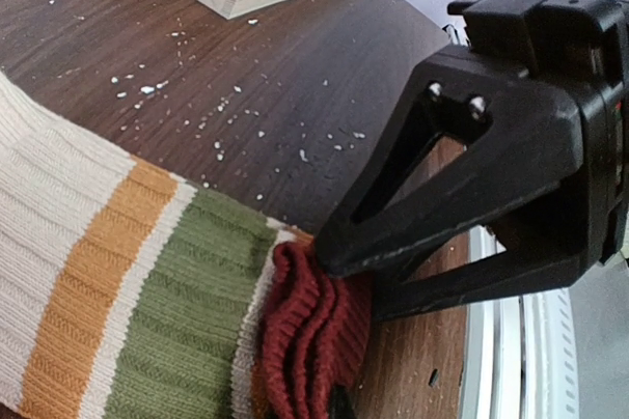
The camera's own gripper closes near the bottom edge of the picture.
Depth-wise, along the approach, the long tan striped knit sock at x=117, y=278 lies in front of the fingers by 11 mm.
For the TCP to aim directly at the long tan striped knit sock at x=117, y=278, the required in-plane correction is 55 mm left and 34 mm up.
